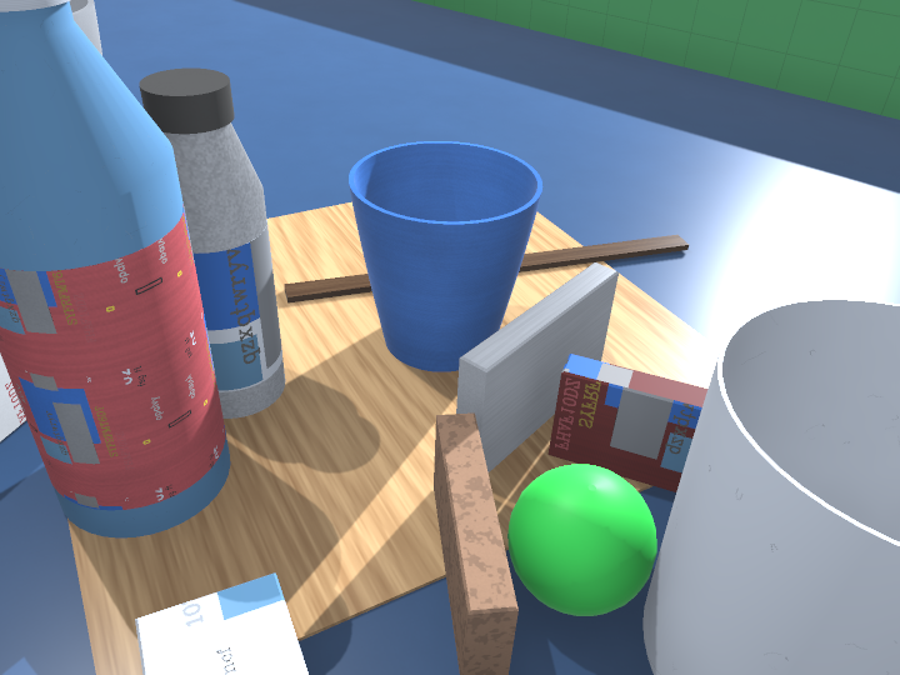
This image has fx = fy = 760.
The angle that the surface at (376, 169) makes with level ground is 83 deg.
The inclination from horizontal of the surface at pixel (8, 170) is 63 deg.
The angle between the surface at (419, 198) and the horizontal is 81 deg.
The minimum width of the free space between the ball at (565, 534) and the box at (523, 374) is 0.031 m.
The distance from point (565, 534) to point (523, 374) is 0.077 m.
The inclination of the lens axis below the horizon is 36 deg.
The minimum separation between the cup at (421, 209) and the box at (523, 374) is 0.024 m.
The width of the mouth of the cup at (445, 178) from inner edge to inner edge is 0.079 m.
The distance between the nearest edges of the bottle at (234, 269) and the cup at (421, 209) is 0.037 m.
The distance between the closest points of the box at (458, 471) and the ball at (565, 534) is 0.005 m.
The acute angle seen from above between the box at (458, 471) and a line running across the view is 83 deg.
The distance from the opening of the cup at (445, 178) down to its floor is 0.080 m.
